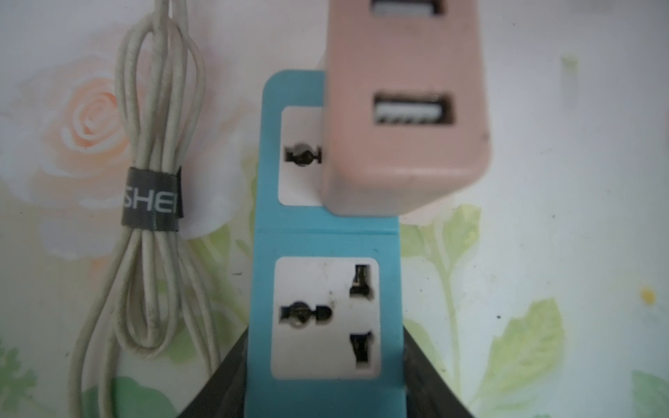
- In a depth map from this camera where larger values mean farther, would the pinkish-beige USB wall adapter have a larger value than the blue power strip?
- no
- If a photographer sorted just the blue power strip and the pinkish-beige USB wall adapter into near and far layers, would the pinkish-beige USB wall adapter go in the foreground or the background?
- the foreground
